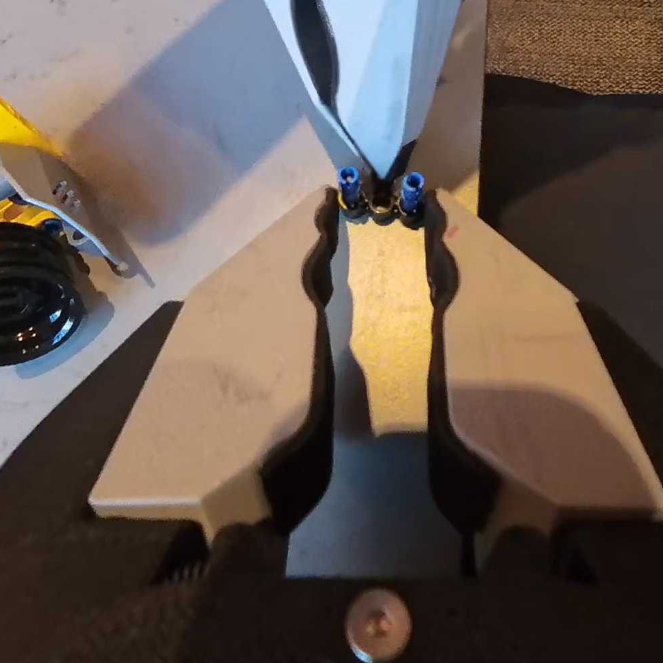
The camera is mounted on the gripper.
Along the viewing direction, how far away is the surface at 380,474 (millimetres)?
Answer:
Around 146 millimetres.
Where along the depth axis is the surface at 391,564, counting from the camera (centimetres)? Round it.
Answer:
Somewhere near 14 centimetres.
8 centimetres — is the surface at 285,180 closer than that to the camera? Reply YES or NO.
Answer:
NO
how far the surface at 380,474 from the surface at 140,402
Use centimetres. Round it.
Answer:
About 8 centimetres.
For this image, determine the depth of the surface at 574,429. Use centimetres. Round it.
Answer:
It's roughly 7 centimetres from the lens.
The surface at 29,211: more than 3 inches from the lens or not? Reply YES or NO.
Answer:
YES
